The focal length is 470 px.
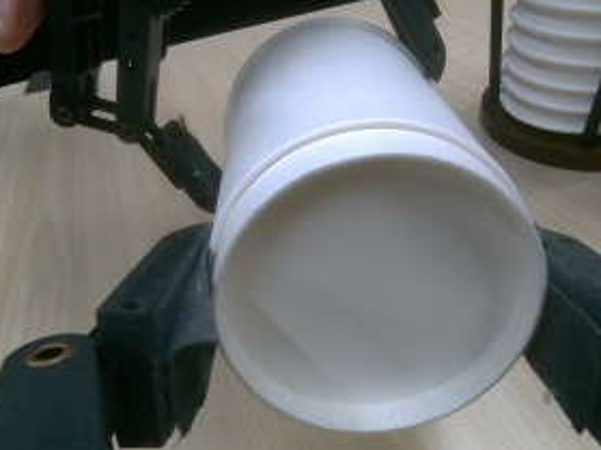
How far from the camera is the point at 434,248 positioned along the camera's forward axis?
72 mm

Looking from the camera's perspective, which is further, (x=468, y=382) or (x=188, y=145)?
(x=188, y=145)

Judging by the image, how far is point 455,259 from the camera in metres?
0.073

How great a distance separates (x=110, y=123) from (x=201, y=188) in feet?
0.127

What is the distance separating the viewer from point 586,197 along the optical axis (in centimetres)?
22.4

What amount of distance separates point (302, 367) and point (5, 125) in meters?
0.379

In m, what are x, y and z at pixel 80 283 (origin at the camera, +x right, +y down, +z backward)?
(-0.104, 0.028, -0.227)

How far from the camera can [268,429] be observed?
15.8 centimetres

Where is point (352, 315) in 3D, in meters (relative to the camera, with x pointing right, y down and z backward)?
(0.008, 0.015, -0.076)

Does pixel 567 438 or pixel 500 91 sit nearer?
pixel 567 438

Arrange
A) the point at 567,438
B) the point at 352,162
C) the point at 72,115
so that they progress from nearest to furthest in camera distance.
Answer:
the point at 352,162 < the point at 567,438 < the point at 72,115

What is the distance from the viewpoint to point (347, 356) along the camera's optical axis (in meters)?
0.078

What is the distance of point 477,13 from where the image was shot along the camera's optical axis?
1.402 ft

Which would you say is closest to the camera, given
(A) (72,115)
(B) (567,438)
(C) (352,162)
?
(C) (352,162)

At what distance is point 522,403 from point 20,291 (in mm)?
222

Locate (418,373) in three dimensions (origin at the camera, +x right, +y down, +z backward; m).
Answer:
(0.020, 0.026, -0.080)

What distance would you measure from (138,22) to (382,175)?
119 millimetres

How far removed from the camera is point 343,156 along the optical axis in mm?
65

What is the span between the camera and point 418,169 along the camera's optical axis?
6.5cm

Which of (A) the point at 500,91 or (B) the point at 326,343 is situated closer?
(B) the point at 326,343

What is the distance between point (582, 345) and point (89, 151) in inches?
12.46

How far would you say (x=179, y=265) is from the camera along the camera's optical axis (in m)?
0.077
